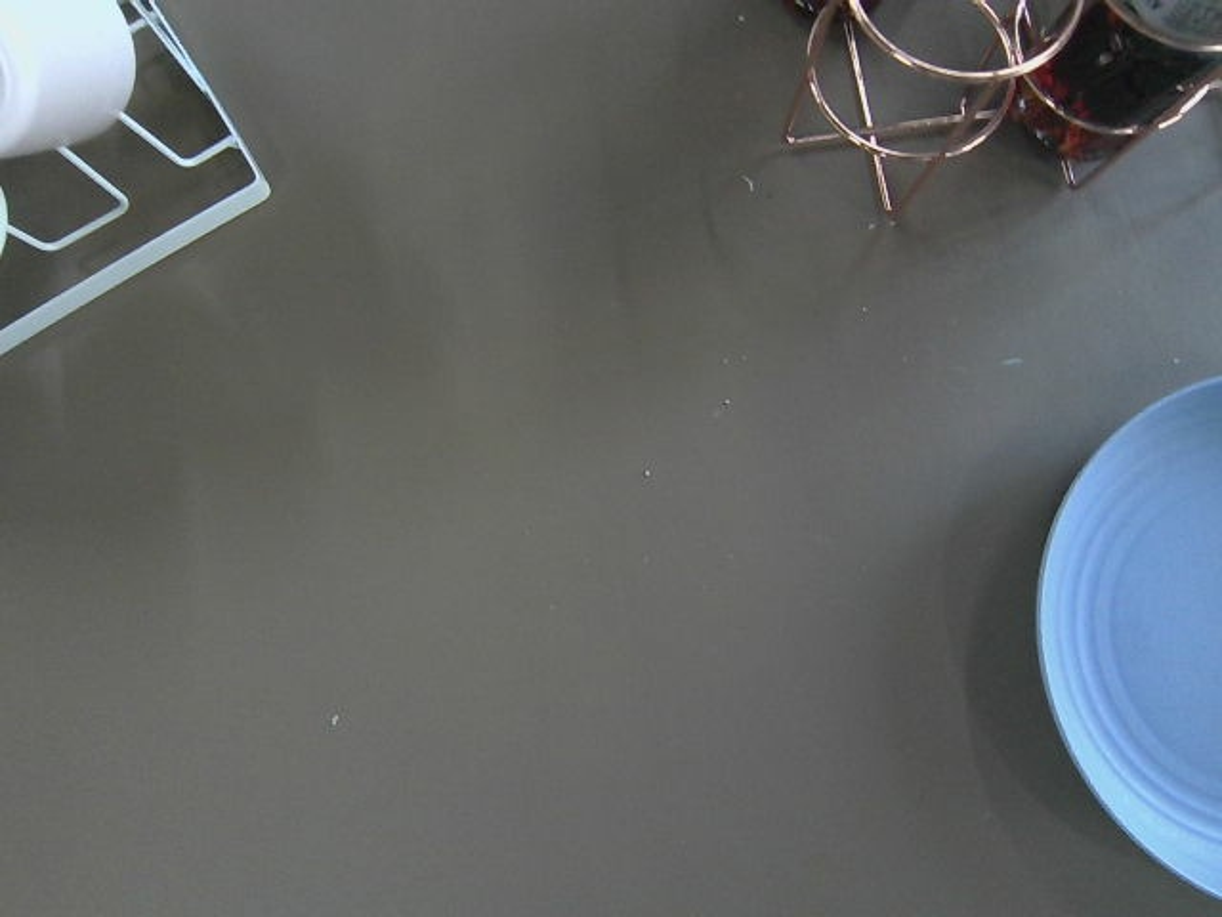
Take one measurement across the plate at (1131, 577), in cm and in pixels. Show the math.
Actual size ≈ 17.0 cm
Edges: (1130, 421), (1130, 835)
Size in the image = 835 - 421 = 414 px
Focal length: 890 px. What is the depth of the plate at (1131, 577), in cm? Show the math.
Depth = focal length · actual size / size in the image = 890 · 17.0 / 414 = 36.5 cm
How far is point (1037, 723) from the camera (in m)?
0.39
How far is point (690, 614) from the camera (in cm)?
39.3
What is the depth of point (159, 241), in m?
0.42
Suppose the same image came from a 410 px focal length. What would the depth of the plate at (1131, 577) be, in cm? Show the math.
Depth = focal length · actual size / size in the image = 410 · 17.0 / 414 = 16.8 cm
